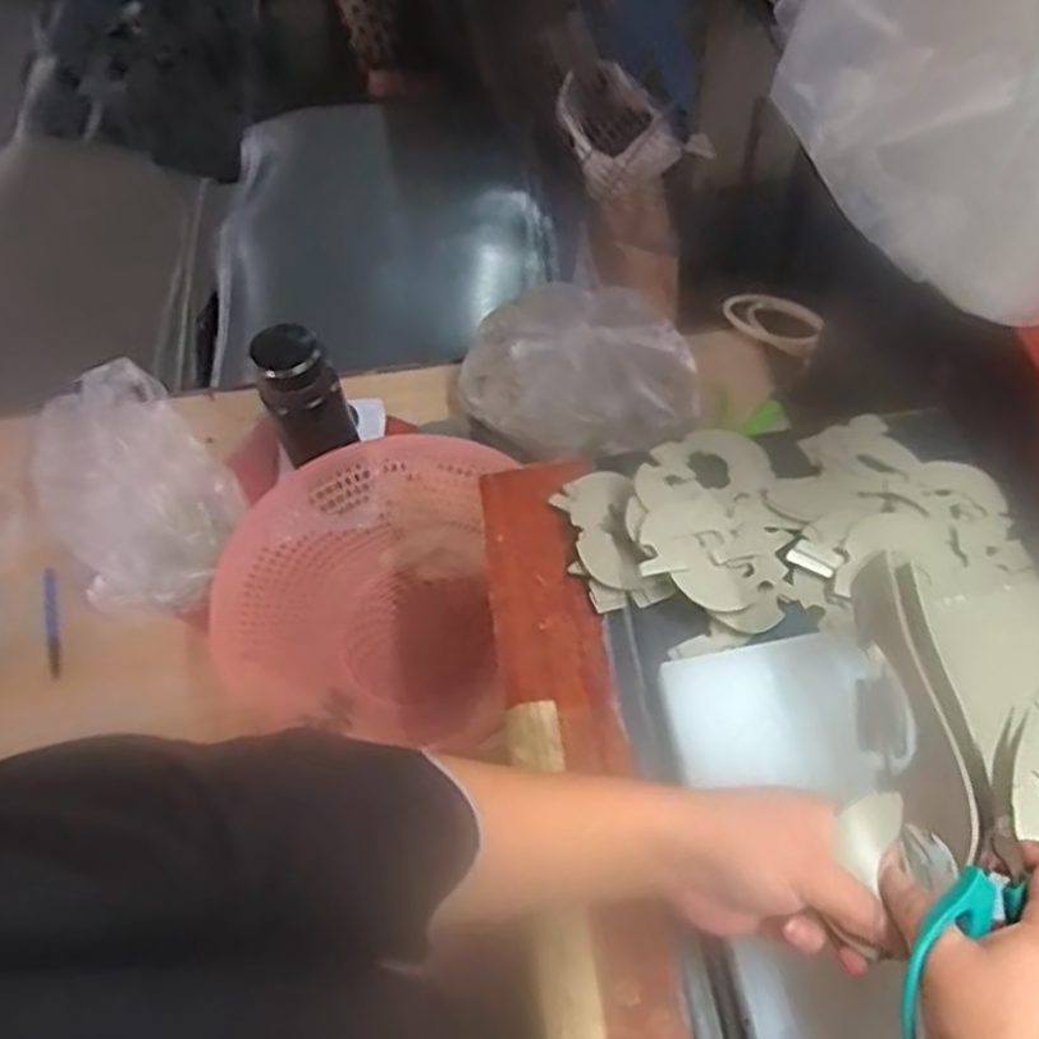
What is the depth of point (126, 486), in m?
0.83
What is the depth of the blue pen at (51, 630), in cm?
84.7
